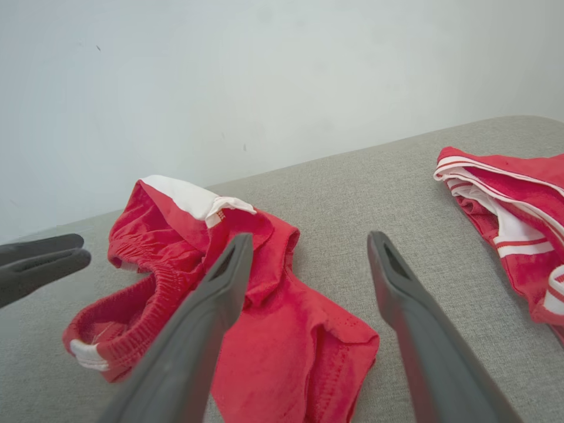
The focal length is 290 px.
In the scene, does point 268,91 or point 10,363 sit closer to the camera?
point 10,363

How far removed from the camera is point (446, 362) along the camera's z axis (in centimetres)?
5.5

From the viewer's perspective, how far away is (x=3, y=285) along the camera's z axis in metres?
0.142

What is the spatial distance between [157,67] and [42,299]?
451mm

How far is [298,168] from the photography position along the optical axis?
1.445 feet

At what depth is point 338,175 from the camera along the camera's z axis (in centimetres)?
36.9

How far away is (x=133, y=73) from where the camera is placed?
1.951ft

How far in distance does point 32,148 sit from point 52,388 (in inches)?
25.40

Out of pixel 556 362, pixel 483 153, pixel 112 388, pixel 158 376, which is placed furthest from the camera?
pixel 483 153

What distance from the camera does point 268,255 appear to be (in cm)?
21.0

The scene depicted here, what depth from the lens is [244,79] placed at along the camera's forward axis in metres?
0.585

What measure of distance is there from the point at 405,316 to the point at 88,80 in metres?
0.726

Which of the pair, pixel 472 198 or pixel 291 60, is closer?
pixel 472 198

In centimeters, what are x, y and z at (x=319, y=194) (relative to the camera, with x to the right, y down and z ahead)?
(4.4, -2.0, 33.5)

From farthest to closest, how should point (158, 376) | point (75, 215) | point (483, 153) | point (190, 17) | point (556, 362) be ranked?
point (75, 215) → point (190, 17) → point (483, 153) → point (556, 362) → point (158, 376)

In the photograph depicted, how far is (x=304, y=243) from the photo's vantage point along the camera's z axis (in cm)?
26.6

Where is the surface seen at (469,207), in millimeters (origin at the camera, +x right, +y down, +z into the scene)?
(160, -5, 226)

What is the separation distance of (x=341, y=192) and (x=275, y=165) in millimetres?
361

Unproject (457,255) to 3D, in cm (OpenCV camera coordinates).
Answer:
(13.3, 3.3, 20.0)

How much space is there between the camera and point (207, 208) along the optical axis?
8.64 inches

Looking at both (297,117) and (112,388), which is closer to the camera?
(112,388)

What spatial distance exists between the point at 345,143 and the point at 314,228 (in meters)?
0.404

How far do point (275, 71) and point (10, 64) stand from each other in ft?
1.649
